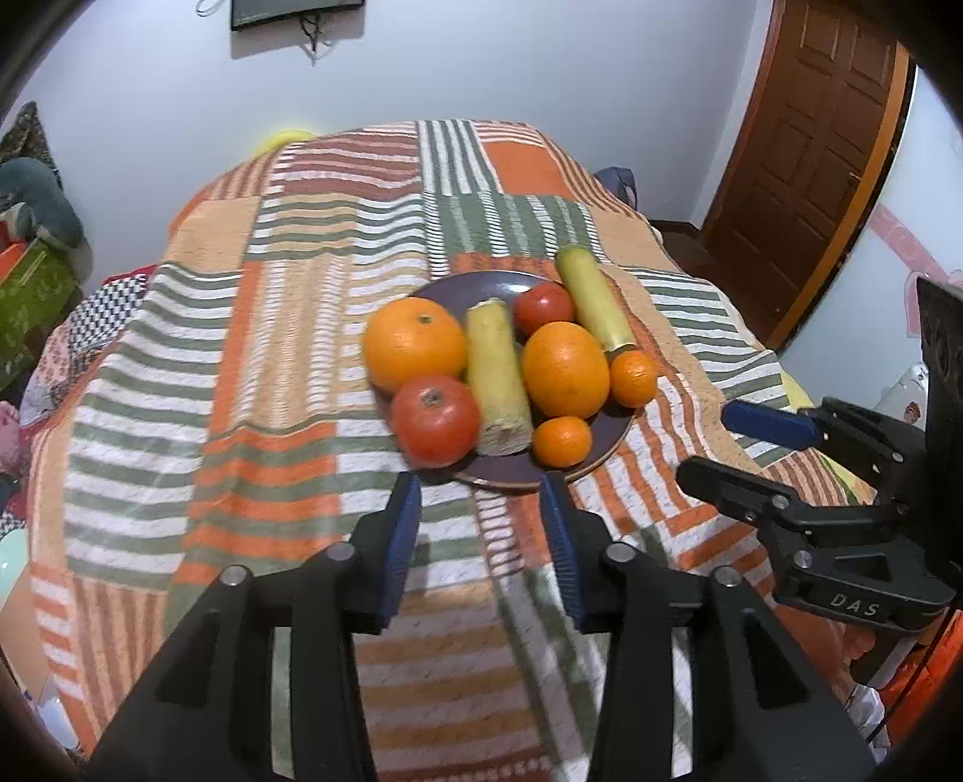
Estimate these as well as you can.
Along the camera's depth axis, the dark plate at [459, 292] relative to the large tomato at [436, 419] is farther.
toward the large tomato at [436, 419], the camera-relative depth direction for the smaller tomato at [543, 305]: closer
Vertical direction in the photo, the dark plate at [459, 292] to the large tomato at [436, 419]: down.
